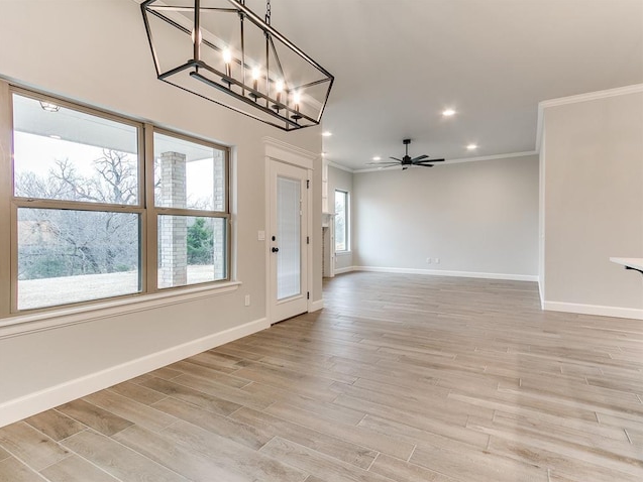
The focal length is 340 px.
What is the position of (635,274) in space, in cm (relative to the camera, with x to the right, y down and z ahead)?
(401, 43, 439)

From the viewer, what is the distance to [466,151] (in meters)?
7.87

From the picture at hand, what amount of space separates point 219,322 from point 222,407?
1339 mm

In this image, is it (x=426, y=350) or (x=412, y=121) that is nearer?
(x=426, y=350)

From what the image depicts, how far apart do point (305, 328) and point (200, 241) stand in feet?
5.35

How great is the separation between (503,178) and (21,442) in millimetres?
9090

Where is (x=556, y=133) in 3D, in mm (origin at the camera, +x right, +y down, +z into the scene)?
(3323, -1518, 4852)

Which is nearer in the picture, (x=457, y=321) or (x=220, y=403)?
(x=220, y=403)

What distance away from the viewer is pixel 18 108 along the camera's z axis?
217 cm

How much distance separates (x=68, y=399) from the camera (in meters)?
2.31

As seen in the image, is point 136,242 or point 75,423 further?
point 136,242

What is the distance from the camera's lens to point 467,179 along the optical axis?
862 centimetres

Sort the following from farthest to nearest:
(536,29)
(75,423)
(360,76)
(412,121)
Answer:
(412,121)
(360,76)
(536,29)
(75,423)

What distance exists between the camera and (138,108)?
2.70 metres

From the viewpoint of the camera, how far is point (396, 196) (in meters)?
9.49

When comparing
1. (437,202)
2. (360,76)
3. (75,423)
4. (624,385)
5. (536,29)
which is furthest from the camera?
(437,202)

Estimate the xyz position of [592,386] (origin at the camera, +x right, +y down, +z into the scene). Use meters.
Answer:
(2.02, 1.09, 2.56)

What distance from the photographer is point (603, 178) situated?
15.1ft

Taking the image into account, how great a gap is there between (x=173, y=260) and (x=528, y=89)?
4747mm

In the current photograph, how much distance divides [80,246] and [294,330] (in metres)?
2.36

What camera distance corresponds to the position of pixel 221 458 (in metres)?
1.77

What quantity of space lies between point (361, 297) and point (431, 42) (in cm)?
400

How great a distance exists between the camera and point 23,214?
2.17 m
